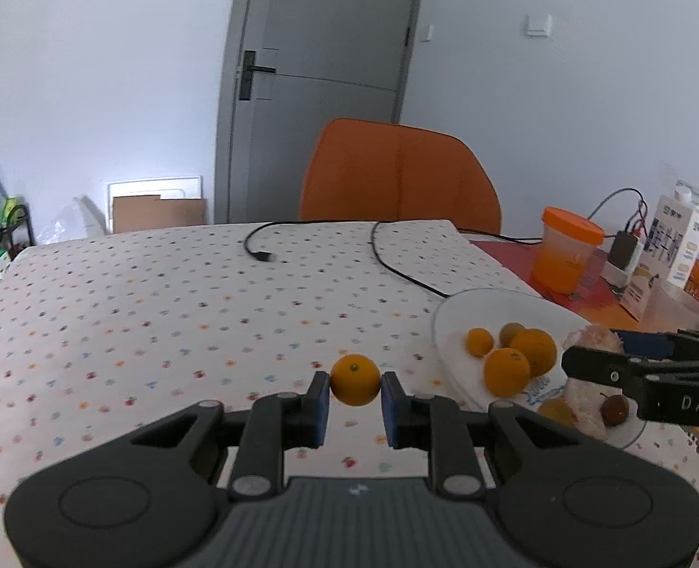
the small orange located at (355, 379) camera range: 14.8 cm
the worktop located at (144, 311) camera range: 28.9 cm
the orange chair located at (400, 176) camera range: 77.3 cm
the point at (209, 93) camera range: 133.0 cm
